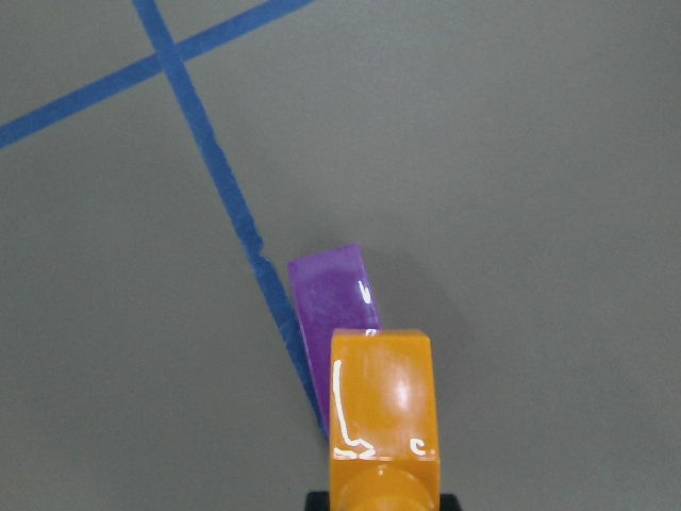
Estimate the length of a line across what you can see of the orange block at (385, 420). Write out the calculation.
Real span ≈ 3.1 cm
Endpoints: (330, 420), (435, 420)
Apparent span = 435 - 330 = 105 px
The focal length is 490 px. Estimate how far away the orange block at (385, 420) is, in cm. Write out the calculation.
Distance from the camera = focal length · real span / apparent span = 490 · 3.1 / 105 = 14.5 cm
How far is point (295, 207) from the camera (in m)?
0.22
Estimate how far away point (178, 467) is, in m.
0.22
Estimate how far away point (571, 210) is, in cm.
22.0
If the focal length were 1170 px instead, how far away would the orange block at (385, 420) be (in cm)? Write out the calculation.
Distance from the camera = focal length · real span / apparent span = 1170 · 3.1 / 105 = 34.5 cm
